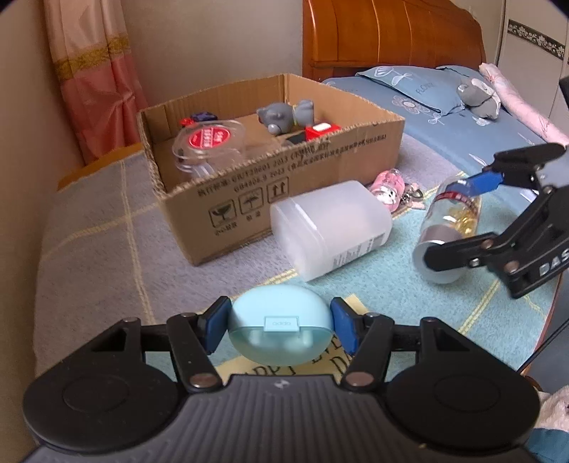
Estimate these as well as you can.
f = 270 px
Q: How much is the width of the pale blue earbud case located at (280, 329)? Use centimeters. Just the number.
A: 5.3
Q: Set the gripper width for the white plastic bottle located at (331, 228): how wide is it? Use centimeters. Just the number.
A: 6.4
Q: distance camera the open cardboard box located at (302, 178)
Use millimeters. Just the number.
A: 215
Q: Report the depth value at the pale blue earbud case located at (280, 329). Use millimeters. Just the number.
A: 121
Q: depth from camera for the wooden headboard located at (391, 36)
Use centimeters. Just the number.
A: 91.3
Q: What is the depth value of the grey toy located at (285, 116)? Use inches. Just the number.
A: 12.0
